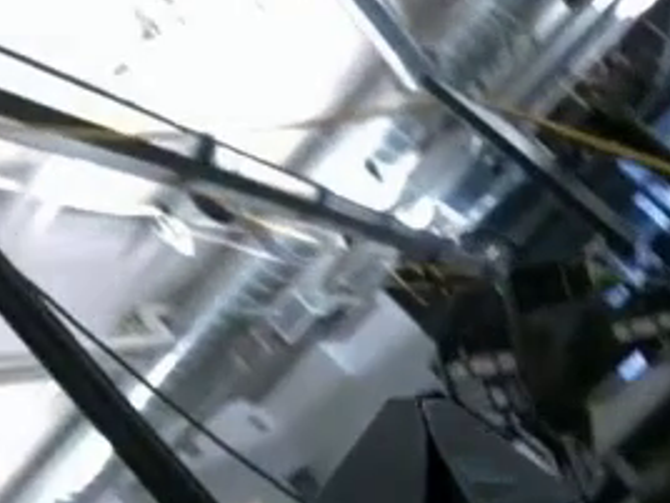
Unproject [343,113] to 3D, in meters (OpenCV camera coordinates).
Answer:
(0.046, -0.690, 4.127)

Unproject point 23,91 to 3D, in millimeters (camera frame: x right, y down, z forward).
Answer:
(-659, -338, 1739)

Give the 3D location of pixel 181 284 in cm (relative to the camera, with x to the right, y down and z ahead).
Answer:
(-82.9, 18.0, 439.3)

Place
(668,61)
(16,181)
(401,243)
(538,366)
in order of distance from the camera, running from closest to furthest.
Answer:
(538,366) → (16,181) → (401,243) → (668,61)

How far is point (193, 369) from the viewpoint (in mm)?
4589

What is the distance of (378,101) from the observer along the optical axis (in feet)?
14.007

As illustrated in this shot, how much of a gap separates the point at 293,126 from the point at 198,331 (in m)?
1.369

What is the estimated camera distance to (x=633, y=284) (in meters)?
0.608

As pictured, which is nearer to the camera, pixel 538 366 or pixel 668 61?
pixel 538 366

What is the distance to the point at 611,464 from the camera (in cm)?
55.3

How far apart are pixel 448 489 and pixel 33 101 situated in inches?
72.74

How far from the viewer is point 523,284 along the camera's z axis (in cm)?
62.1

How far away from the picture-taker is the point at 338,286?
15.665ft

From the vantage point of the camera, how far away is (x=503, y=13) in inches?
179.45

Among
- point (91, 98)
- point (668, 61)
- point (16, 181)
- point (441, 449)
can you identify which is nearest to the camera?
point (441, 449)

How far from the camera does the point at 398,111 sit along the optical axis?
445.0 centimetres

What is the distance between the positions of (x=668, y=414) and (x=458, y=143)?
427.7 cm

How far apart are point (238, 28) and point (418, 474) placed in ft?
10.372

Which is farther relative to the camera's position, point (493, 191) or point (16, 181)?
point (493, 191)

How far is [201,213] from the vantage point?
4.091m

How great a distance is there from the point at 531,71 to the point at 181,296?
2.444 meters

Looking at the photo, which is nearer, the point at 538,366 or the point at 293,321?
the point at 538,366

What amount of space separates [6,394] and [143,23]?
1.842 metres
